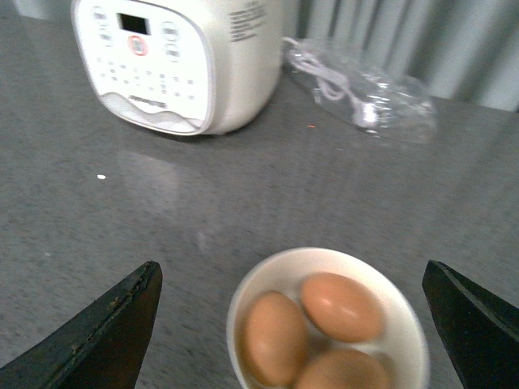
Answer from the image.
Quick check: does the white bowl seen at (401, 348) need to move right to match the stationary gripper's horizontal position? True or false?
False
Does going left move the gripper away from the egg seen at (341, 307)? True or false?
True
